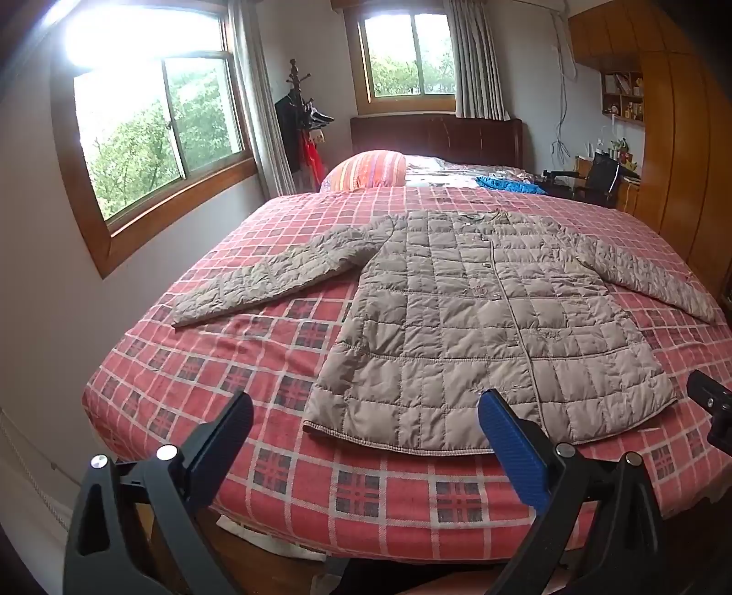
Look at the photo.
Prompt: Say how far the quilted beige jacket at column 481, row 330 is from the surface at column 298, row 412.
Response: 25.1 centimeters

Prompt: Where in the image do you see a striped pillow, and how far from the camera (in centimeters)?
Response: column 366, row 170, 154.5 centimeters

Prompt: Out of the surface at column 387, row 486 and the surface at column 243, row 92, which is closer in?
Response: the surface at column 387, row 486

Prompt: The surface at column 261, row 94 — depth?
Response: 150.8 centimeters

Prompt: Tell me how far into the scene the plaid bed at column 293, row 494 sits, measured from the camera.
Response: 23.2 centimeters

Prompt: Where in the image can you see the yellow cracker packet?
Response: There isn't a yellow cracker packet in this view.

